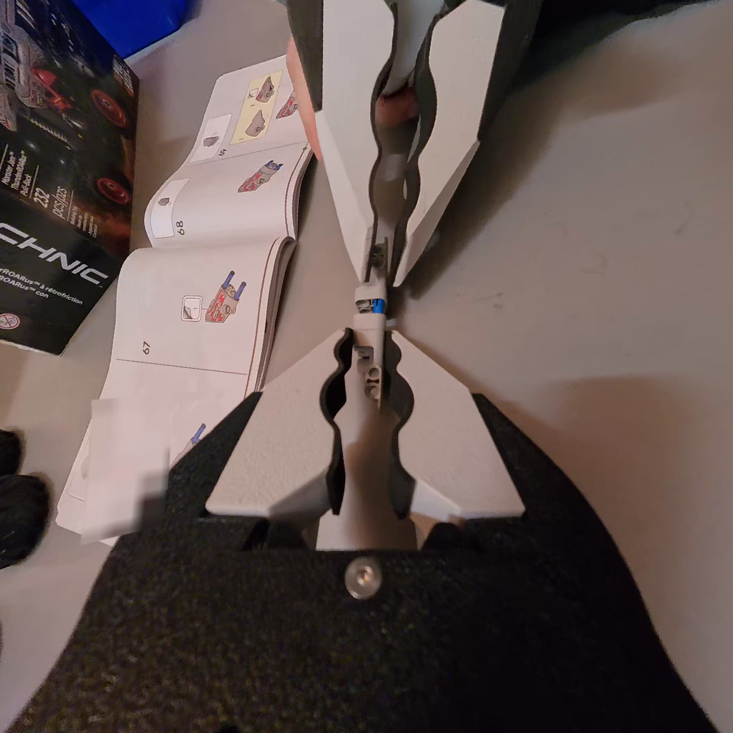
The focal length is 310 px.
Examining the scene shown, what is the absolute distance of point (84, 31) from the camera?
285mm

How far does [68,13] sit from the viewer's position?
0.273 meters

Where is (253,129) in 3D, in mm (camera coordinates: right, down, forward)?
(-92, -192, 250)

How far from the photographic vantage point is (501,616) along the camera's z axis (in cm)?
4.6

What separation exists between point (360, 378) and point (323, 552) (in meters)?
0.109

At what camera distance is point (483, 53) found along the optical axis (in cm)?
11.2

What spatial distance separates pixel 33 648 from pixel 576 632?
0.279m

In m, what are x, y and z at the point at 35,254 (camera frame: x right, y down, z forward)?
(-0.222, -0.075, 0.206)

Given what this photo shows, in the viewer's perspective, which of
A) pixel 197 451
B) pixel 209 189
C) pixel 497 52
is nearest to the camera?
pixel 197 451

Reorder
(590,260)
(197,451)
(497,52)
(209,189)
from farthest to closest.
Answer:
(209,189), (590,260), (497,52), (197,451)

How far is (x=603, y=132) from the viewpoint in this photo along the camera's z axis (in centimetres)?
15.7

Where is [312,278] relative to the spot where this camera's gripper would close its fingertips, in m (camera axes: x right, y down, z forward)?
(-0.033, -0.040, 0.036)

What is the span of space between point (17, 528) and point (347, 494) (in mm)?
207

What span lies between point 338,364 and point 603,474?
0.358 ft

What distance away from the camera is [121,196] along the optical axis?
26.5 centimetres

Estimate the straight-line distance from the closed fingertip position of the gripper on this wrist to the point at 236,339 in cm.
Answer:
8.3

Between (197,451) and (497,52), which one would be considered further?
(497,52)

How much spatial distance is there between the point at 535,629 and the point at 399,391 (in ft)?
0.218

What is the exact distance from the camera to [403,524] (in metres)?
0.134

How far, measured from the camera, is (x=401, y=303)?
16.5cm

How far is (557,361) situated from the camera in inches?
5.27

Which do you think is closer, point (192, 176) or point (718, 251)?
point (718, 251)

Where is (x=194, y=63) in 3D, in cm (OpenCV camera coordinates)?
(-17.7, -31.1, 31.5)

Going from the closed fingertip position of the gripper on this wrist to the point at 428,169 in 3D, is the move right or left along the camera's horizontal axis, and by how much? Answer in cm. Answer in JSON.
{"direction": "right", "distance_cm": 2.4}

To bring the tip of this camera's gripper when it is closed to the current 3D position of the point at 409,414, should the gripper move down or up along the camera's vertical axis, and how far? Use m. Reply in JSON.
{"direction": "down", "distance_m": 0.029}

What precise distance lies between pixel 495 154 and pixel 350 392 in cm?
15.6

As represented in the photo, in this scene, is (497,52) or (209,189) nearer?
(497,52)
